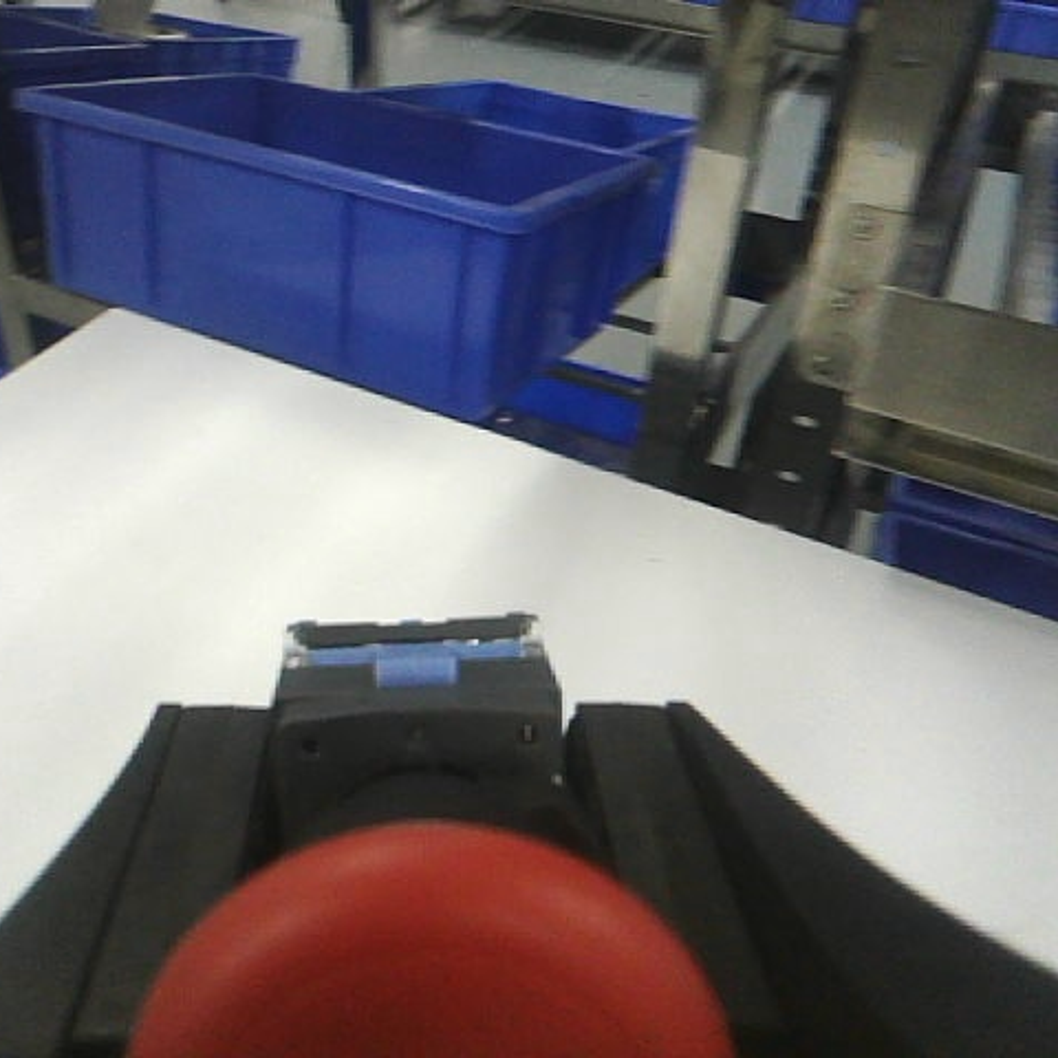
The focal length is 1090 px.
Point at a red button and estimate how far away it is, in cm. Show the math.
Position in the image: (422, 970)
Edge pixels: (184, 938), (679, 938)
Apparent size = 679 - 184 = 495 px
Physical size ≈ 3.4 cm
Depth = focal length * physical size / apparent size = 1090 * 3.4 / 495 = 7.5 cm
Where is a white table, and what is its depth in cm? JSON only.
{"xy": [54, 598], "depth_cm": 61.7}
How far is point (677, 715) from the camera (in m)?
0.113
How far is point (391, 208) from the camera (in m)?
0.805
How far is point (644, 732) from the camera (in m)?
0.113
